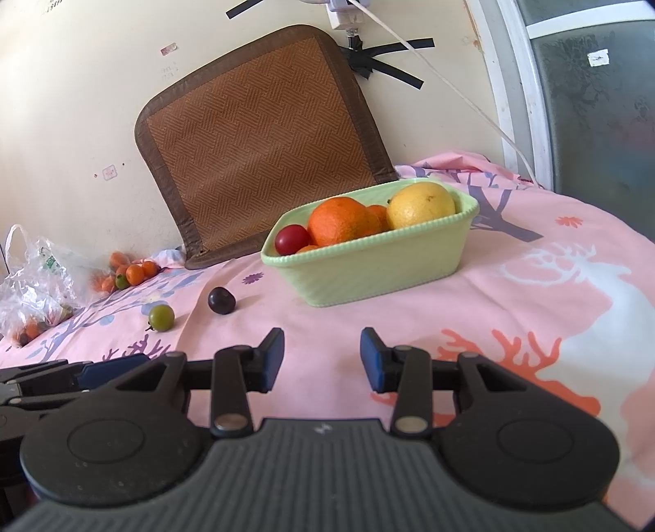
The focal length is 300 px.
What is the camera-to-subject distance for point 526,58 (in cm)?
31.9

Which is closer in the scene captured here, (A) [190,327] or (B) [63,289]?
(A) [190,327]

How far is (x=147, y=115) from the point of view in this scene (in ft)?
1.423

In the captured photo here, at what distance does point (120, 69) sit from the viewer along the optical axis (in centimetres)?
39.9

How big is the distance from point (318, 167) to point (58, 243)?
625mm

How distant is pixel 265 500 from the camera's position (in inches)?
1.45

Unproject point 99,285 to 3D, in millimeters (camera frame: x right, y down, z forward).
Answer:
(-416, 44, 465)

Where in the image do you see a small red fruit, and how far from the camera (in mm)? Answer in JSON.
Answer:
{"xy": [292, 240], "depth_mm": 251}

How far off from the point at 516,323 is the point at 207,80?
52.8 cm

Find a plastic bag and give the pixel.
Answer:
[37, 282]

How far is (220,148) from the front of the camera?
46.9 cm

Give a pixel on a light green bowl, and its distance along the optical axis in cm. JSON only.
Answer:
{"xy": [381, 266], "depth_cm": 21.3}

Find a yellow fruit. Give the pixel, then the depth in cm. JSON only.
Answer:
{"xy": [422, 205], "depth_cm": 22.8}

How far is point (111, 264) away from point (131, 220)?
0.330 ft

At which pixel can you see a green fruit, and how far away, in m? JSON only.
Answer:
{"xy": [161, 317], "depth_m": 0.269}

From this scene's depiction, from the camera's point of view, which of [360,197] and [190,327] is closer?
[190,327]

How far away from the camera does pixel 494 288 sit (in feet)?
0.629

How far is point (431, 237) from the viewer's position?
0.658 ft

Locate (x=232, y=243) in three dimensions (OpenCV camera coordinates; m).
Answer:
(-0.139, -0.030, 0.471)

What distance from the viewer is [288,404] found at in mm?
157

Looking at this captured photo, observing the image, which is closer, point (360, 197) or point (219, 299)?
point (219, 299)

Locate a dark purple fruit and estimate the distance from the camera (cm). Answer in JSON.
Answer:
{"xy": [221, 301], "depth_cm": 27.0}

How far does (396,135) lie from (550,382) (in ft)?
1.532
